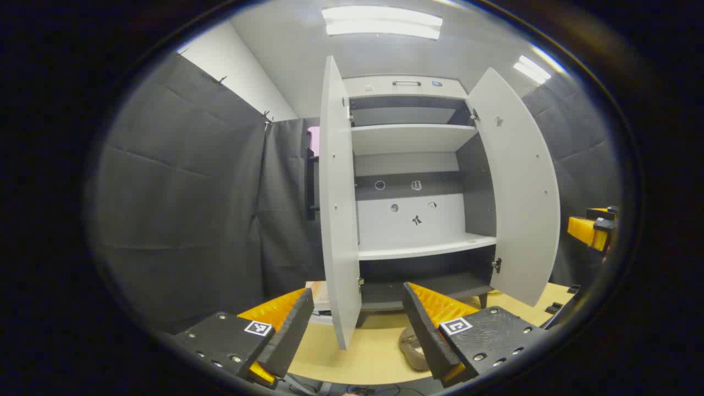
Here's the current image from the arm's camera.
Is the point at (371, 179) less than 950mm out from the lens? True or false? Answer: True.
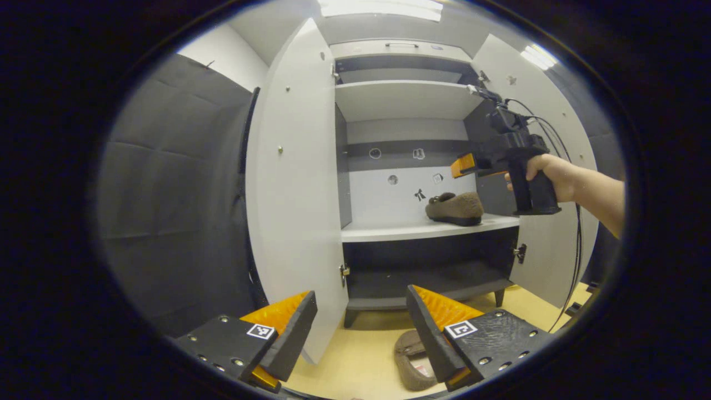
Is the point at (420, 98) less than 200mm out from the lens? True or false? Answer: False.
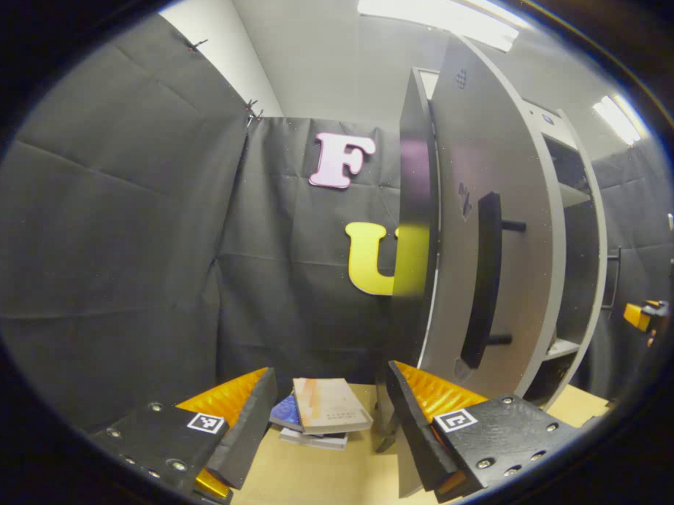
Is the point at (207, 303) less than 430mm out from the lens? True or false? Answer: False.
